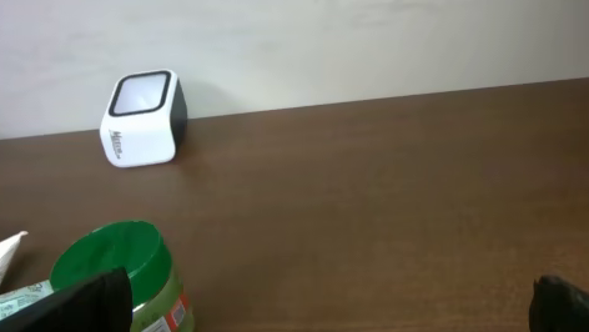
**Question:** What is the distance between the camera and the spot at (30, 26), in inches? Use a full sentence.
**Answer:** The spot at (30, 26) sits 23.4 inches from the camera.

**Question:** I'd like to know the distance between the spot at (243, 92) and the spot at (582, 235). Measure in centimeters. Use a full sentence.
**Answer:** The direct distance between the spot at (243, 92) and the spot at (582, 235) works out to 47.2 centimeters.

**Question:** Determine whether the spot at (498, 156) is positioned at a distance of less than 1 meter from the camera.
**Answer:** yes

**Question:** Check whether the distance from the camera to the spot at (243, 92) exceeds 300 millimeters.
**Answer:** yes

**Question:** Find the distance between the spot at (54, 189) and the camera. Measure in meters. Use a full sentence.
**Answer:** In camera coordinates, the spot at (54, 189) has a depth of 0.523 meters.

